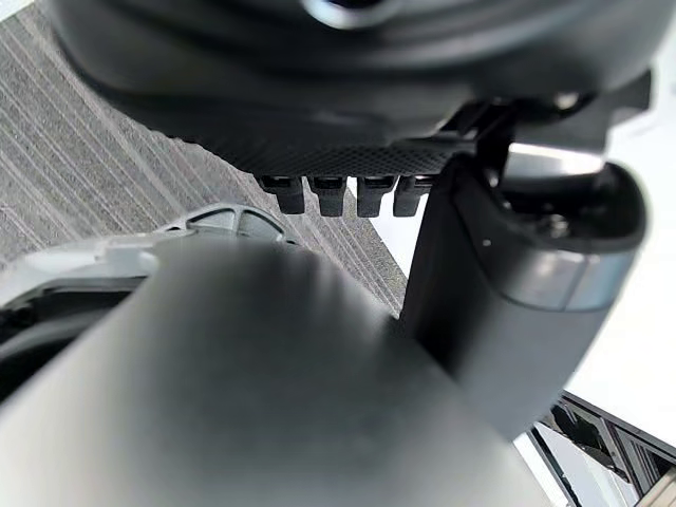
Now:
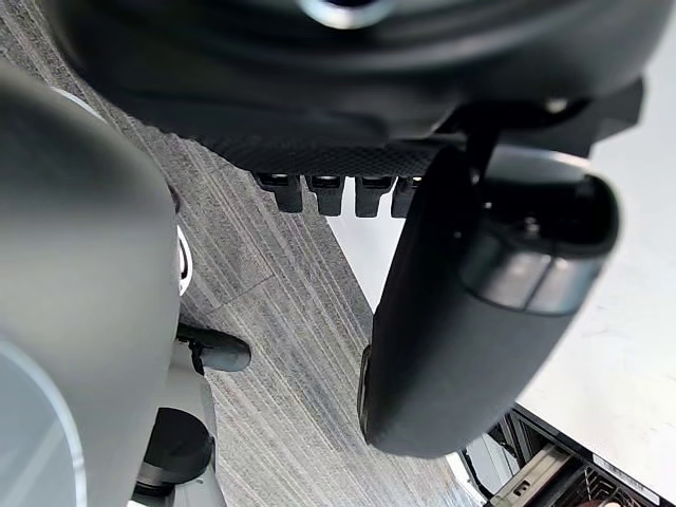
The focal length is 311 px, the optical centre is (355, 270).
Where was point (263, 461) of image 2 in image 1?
hidden
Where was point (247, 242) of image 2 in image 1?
hidden
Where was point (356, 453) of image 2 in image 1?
hidden
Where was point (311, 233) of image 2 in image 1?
[368, 253]
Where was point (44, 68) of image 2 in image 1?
[121, 136]
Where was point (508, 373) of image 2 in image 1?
on the gripper
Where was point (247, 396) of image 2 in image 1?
hidden
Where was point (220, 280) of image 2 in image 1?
hidden
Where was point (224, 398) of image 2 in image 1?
hidden
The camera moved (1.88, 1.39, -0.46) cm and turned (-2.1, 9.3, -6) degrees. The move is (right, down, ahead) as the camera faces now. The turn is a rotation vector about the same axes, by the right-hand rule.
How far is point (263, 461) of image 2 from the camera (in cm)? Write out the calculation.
Match in image 1: hidden, so can't triangulate
Depth by eye: about 70.6 cm
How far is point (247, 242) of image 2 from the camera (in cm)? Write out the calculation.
Match in image 1: hidden, so can't triangulate
Depth by eye: about 58.1 cm
